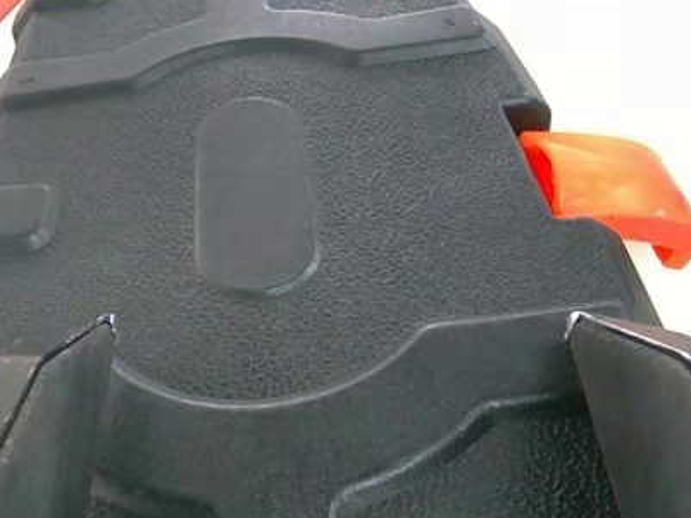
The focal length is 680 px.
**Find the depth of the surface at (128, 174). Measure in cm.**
14.0 centimetres.

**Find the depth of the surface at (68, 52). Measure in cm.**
17.5 centimetres.

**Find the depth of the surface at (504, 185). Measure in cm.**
13.2 centimetres.

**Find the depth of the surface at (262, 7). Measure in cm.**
17.9 centimetres.

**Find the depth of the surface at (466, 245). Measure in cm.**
12.1 centimetres.

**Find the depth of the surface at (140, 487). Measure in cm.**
9.2 centimetres.

